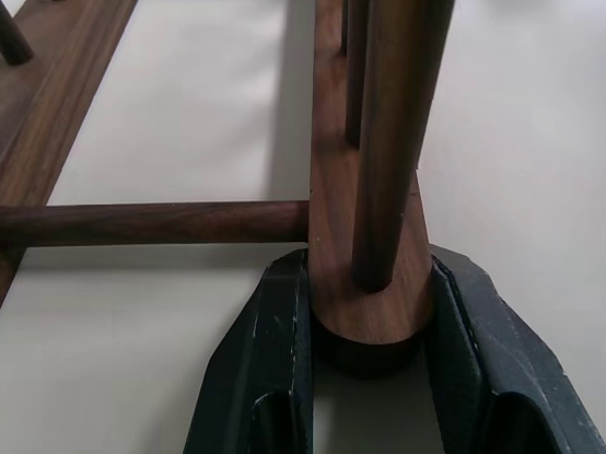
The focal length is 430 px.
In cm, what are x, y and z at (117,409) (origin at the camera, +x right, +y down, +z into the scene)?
(-3.9, 3.8, 9.1)

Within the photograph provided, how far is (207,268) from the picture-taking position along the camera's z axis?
4.35 inches

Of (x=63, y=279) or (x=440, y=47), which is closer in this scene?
(x=440, y=47)

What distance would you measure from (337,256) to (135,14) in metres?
0.163

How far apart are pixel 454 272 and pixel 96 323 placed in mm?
82

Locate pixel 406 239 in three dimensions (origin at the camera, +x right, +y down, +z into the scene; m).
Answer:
(0.021, 0.002, 0.086)

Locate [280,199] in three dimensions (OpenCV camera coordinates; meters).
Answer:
(-0.006, -0.008, 0.123)

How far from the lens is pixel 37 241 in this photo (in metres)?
0.104

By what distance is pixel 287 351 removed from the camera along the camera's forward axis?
65 mm

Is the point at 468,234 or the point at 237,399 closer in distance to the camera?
the point at 237,399

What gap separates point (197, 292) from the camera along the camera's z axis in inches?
4.19

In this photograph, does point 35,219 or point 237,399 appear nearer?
point 237,399

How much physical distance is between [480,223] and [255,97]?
85 millimetres

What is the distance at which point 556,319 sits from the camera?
0.096 meters

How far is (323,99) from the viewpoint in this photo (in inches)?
4.55

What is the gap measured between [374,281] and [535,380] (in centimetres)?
2.9

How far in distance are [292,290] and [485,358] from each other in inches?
1.30

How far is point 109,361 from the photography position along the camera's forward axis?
0.098 metres

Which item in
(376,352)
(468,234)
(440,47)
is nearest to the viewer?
(440,47)

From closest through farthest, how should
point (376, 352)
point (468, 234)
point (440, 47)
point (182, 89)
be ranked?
point (440, 47), point (376, 352), point (468, 234), point (182, 89)

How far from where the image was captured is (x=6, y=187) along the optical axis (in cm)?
11.1

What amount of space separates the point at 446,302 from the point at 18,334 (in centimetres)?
9.8

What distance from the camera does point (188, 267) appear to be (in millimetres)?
111
